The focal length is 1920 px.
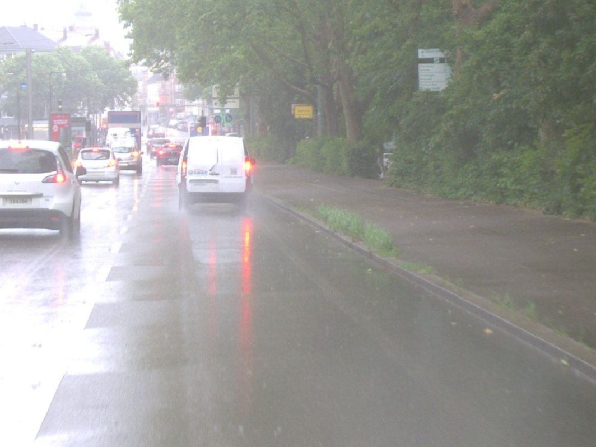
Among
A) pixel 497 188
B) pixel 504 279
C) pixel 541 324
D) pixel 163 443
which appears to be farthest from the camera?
pixel 497 188

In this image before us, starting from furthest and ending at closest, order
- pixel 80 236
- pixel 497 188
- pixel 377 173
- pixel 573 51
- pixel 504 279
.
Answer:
1. pixel 377 173
2. pixel 497 188
3. pixel 573 51
4. pixel 80 236
5. pixel 504 279

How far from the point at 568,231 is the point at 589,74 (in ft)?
17.1

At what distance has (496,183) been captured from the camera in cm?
4132

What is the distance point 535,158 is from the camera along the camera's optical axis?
38838mm

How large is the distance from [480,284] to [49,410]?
366 inches

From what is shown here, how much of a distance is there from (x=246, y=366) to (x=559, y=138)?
25199 mm

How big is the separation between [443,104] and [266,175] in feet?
18.3

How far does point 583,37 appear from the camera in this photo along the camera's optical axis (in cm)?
3421

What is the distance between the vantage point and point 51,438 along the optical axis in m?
10.2

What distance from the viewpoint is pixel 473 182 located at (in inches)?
1849

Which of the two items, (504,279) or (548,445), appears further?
(504,279)

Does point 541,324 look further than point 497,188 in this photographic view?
No

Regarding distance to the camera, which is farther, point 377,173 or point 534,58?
point 377,173

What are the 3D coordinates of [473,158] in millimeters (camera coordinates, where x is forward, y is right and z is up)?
(47421, 4323, 1592)

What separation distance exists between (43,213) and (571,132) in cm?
1232

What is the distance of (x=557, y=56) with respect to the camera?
34.5 meters

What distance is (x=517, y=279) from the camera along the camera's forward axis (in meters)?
20.6

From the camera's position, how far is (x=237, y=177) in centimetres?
4455

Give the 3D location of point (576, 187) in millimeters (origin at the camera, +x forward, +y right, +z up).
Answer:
(34807, 5021, 638)

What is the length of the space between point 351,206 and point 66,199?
20.0ft

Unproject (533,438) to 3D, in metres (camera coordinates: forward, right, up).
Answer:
(10.27, 1.25, -1.13)

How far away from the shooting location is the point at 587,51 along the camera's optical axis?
3638 cm
